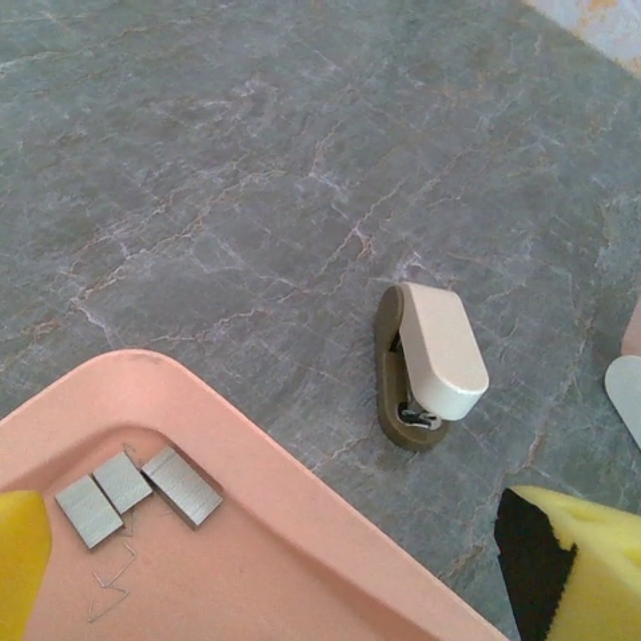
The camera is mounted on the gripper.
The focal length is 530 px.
- Verify: TCP axis passes within 4.3 centimetres of the stapler at column 433, row 374. (Y/N)
- N.
- Can you tell how far the salmon-pink shallow rectangular plastic tray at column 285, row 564 is from the camera?
- 16.8 centimetres.
- How far must the end effector travel sideways and vertically to aim directly at the salmon-pink shallow rectangular plastic tray?
- 0.5 centimetres right, 7.1 centimetres down.
- Along the approach vector, what's the offset from the TCP to the stapler at column 433, row 374?
- 8.2 centimetres.
